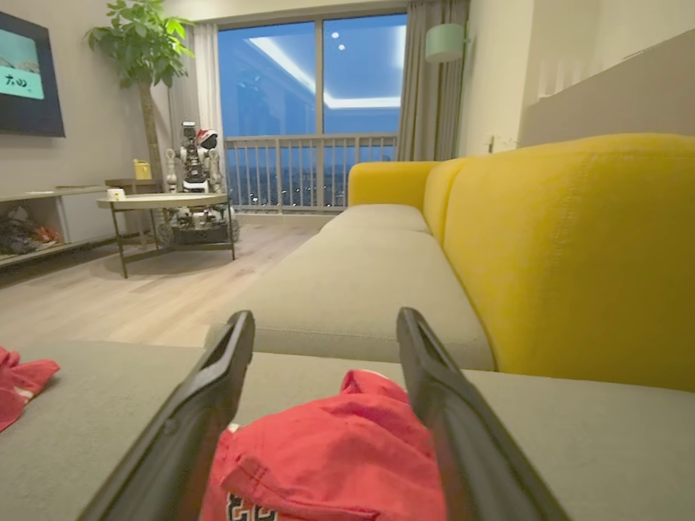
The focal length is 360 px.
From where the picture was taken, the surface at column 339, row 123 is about 3.38 m away.
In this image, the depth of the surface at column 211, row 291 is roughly 1.73 m.
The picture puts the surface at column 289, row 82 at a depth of 3.35 m.
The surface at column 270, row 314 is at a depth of 0.68 m.
